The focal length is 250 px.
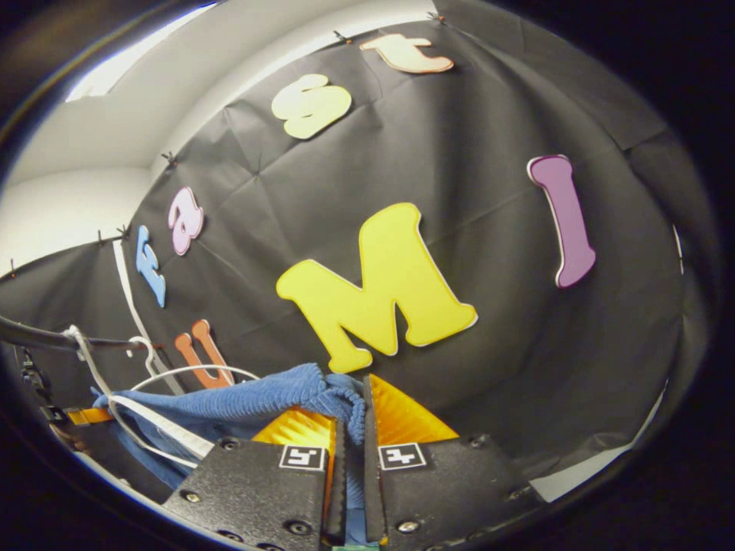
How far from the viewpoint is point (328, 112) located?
43.8 centimetres

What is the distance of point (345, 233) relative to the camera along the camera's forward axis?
0.46 m

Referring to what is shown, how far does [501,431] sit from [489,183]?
2.158 feet

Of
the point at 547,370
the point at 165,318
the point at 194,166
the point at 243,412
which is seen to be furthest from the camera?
the point at 165,318

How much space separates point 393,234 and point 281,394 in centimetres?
36.0

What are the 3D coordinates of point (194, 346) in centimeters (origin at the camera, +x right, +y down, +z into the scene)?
(-58.4, 27.0, 64.2)

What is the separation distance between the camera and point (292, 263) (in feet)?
1.62

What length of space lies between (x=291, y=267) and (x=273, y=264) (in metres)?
0.05

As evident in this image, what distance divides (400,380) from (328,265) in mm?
306

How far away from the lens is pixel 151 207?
2.066ft

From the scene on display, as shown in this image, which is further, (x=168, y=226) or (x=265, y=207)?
(x=168, y=226)

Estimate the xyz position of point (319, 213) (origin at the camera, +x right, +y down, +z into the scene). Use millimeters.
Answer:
(-94, -141, 469)

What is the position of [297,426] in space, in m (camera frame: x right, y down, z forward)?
(-0.029, 0.073, 0.083)

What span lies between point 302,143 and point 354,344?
512 millimetres

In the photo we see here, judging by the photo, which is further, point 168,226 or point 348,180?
point 168,226

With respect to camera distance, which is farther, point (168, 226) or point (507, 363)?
point (168, 226)

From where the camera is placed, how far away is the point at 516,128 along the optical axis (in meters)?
0.33

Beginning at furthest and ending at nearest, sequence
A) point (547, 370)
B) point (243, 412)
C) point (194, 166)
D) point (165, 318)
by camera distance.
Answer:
point (165, 318), point (194, 166), point (547, 370), point (243, 412)

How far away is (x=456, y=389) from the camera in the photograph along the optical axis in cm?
43.1

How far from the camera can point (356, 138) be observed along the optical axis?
43.3 centimetres

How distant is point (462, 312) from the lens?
0.41 metres

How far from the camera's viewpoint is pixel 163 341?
690 millimetres

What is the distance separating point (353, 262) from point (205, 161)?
1.971 ft
